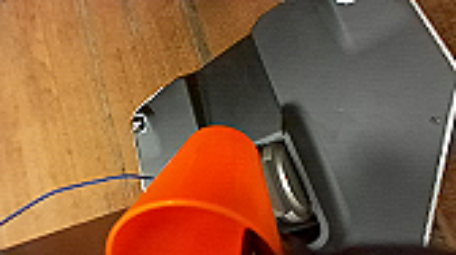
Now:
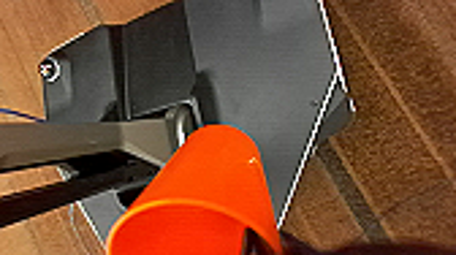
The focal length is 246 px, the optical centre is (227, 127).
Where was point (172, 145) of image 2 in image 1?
hidden
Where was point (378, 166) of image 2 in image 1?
out of view
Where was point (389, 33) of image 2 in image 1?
out of view
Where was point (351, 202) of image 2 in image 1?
out of view
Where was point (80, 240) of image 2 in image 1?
hidden
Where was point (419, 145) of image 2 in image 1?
out of view
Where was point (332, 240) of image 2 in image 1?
out of view
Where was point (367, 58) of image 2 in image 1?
out of view
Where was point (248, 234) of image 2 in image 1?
on the gripper
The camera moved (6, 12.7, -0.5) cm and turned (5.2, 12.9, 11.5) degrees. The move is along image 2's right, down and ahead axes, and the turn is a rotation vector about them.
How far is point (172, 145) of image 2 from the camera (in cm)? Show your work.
In image 1: hidden, so can't triangulate
Depth by eye ~ 35.5 cm
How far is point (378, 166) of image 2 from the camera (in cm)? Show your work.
In image 1: out of view, so can't triangulate
Depth by eye ~ 62.1 cm
